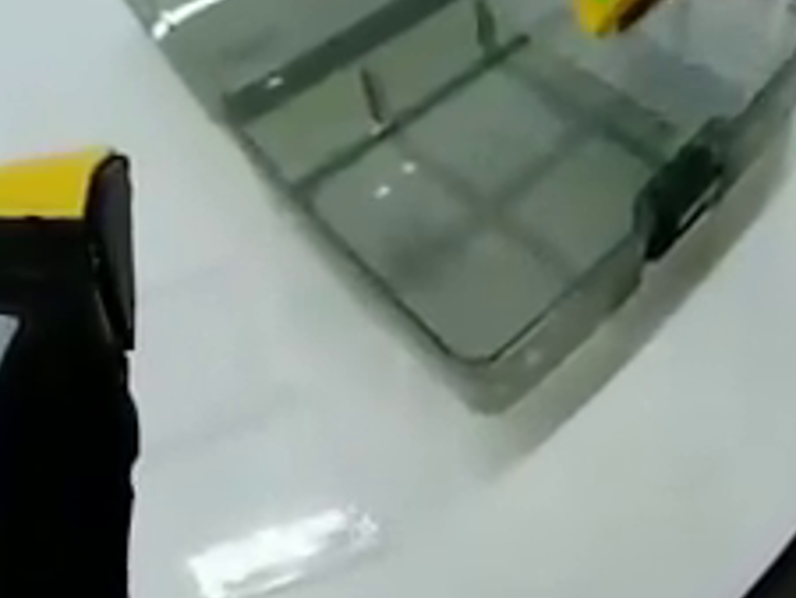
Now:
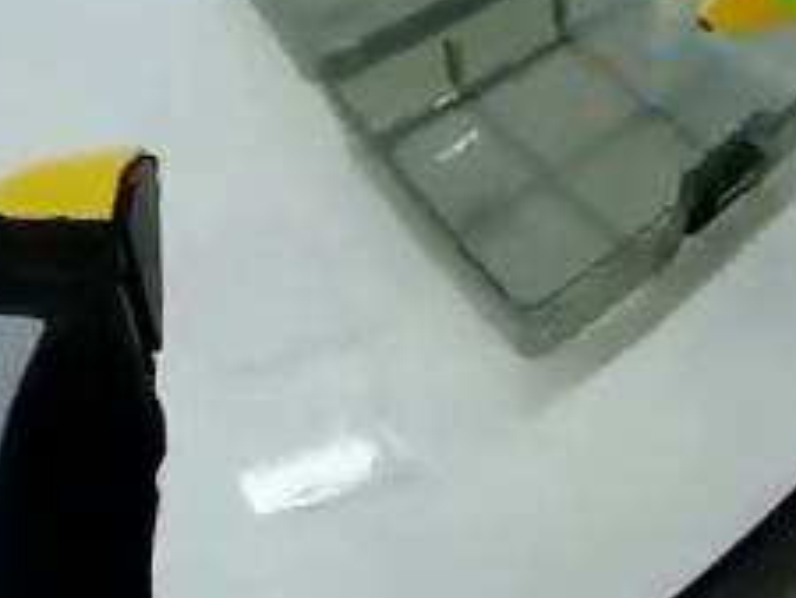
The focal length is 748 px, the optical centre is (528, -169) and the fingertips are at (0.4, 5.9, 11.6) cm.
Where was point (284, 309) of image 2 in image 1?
[213, 377]
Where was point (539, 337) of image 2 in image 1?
[494, 392]
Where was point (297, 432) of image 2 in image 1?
[243, 511]
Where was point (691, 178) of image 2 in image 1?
[648, 199]
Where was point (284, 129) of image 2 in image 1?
[197, 178]
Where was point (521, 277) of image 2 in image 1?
[467, 328]
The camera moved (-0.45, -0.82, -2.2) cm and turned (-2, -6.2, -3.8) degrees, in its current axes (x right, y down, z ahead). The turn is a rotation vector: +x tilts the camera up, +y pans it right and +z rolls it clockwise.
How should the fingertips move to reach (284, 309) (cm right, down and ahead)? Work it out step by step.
Same point in image 1: (213, 377)
Lens distortion: too large to triangulate
Estimated depth ≈ 19.3 cm
Right of the camera ≈ -7.7 cm
Down from the camera ≈ 15.2 cm
Offset = (right, down, depth) - fingertips = (-7.7, 15.2, 19.3) - (0.4, 5.9, 11.6) = (-8.1, 9.3, 7.7) cm
Between the fingers? no
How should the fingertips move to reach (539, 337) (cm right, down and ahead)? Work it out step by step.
Same point in image 1: (494, 392)
Lens distortion: too large to triangulate
Estimated depth ≈ 17.2 cm
Right of the camera ≈ 0.3 cm
Down from the camera ≈ 14.0 cm
Offset = (right, down, depth) - fingertips = (0.3, 14.0, 17.2) - (0.4, 5.9, 11.6) = (-0.1, 8.1, 5.6) cm
Between the fingers? no
